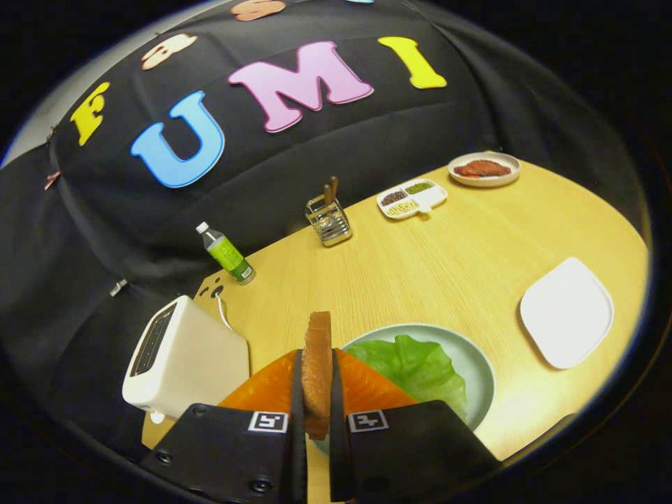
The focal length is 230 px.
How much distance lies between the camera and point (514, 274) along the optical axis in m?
0.258

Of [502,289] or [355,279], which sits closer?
[502,289]

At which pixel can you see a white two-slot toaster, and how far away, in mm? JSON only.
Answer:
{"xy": [180, 361], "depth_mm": 173}

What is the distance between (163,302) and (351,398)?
39.71 inches

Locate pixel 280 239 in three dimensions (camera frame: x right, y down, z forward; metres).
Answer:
(-0.183, -0.050, 0.740)

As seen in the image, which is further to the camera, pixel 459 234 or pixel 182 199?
pixel 182 199

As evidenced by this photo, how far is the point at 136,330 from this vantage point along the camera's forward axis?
1.883 feet

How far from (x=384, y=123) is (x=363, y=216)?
338 mm

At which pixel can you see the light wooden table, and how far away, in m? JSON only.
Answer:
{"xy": [425, 267], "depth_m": 0.358}

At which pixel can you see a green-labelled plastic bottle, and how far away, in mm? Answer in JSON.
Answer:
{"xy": [225, 254], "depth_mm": 529}

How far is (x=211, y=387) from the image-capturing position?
0.616 feet

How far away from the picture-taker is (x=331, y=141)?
583 mm

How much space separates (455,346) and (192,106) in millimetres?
856

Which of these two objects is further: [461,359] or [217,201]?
[217,201]

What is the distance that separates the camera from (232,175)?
59.6 cm

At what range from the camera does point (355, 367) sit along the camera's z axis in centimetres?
11.4

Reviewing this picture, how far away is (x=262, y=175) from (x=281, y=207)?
0.424ft

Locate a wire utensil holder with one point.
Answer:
(327, 218)

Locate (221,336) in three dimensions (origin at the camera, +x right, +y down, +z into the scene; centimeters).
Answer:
(-15.9, 13.5, 27.2)

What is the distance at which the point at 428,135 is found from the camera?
1.966ft

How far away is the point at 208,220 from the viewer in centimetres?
66.0

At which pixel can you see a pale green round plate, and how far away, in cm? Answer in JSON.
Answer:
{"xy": [476, 364], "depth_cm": 17.9}

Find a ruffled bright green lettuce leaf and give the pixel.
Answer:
[418, 364]
